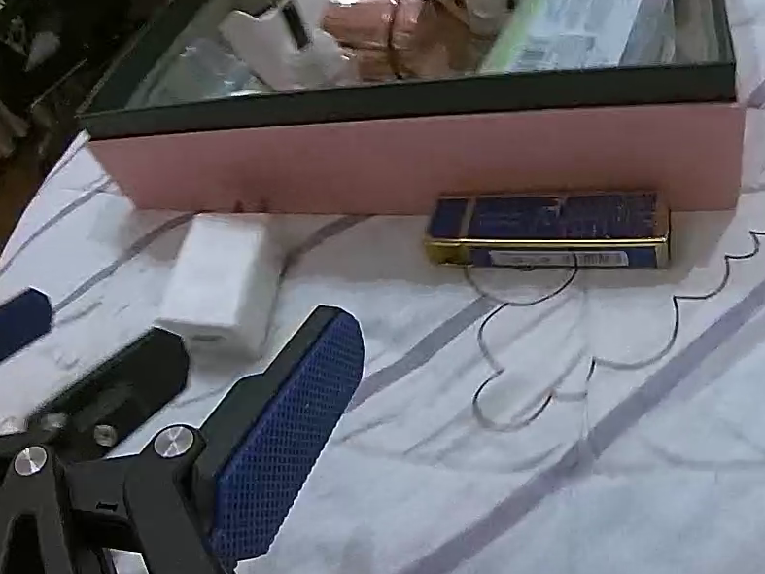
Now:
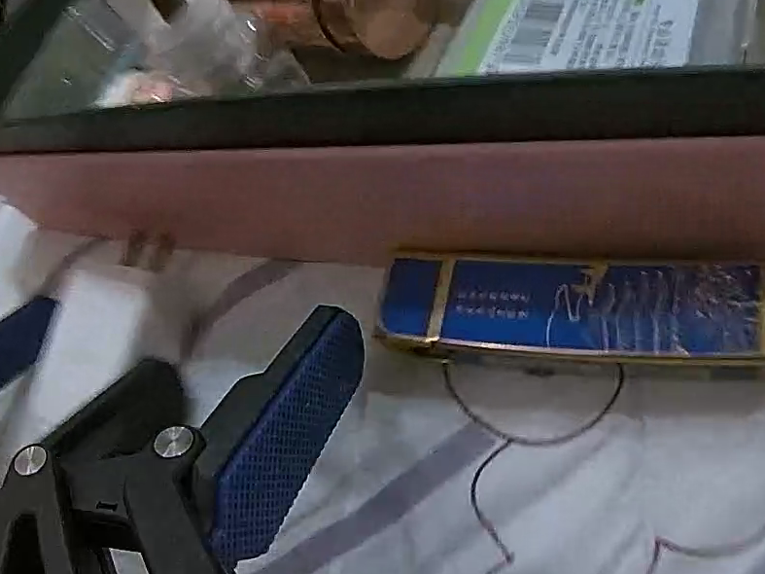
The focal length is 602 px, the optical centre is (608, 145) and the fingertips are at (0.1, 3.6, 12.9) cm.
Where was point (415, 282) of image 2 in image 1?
[451, 212]
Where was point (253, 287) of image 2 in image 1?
[331, 233]
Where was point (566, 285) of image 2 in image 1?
[544, 207]
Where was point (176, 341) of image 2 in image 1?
[275, 267]
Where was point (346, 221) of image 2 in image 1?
[403, 176]
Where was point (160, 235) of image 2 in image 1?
[261, 199]
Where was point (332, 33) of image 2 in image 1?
[398, 70]
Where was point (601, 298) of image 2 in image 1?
[564, 213]
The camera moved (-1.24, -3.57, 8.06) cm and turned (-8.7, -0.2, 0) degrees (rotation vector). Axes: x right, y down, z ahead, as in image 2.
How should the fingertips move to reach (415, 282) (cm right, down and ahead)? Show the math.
Same point in image 1: (451, 212)
Lens distortion: small
With the camera's turn undone = (451, 212) rotated by (8.7, 0.2, 0) degrees = (454, 120)
Parallax in y = 120 - 282 = -162 px
Pixels from centre = 120 - 145 = -25 px
Depth = (focal length * move down - pixels from centre * move ahead) / parallax = (602 * (-3.57) - (-25) * 8.06) / (-162) = (-2149.14 - (-201.5)) / (-162) = -1947.64 / (-162) = 12.0 cm
Right of the camera: about -4.1 cm
Down from the camera: about 2.9 cm
From the fingertips = (right, down, depth) - fingertips = (-4.1, 2.9, 12.0) - (0.1, 3.6, 12.9) = (-4.2, -0.7, -0.9) cm
Between the fingers? maybe
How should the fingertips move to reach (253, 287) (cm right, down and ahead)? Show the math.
Same point in image 1: (331, 233)
Lens distortion: too large to triangulate
Depth: about 13.0 cm
Right of the camera: about -9.0 cm
Down from the camera: about 3.6 cm
From the fingertips = (right, down, depth) - fingertips = (-9.0, 3.6, 13.0) - (0.1, 3.6, 12.9) = (-9.1, 0.0, 0.1) cm
Between the fingers? no
